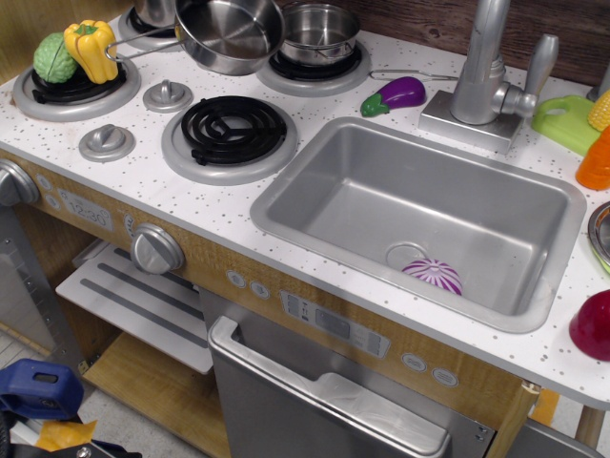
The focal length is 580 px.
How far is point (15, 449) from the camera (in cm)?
26.0
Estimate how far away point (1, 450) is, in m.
0.26
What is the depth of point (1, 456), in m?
0.26
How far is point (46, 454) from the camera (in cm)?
25.8
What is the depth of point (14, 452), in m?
0.26
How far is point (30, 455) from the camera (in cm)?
25.8
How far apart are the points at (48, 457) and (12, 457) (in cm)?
1.6
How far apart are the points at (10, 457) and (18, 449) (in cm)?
0.4
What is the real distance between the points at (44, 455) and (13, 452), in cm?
1.4
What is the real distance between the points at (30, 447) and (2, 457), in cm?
1.2
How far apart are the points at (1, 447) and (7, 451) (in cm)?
0.4
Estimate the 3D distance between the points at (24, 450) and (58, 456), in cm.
1.7
